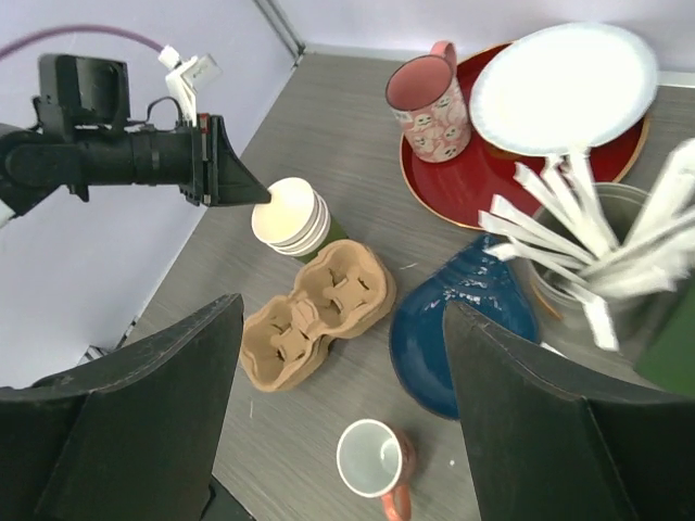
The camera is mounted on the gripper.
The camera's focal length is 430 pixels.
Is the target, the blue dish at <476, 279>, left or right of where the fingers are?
Pretty sure it's right.

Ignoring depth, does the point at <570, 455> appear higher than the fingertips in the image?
No.

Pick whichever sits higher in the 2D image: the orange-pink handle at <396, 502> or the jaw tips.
The jaw tips are higher in the 2D image.

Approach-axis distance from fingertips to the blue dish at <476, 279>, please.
Close to 0.220 m.

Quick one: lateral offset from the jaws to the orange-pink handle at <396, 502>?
Looks like 0.049 m right.

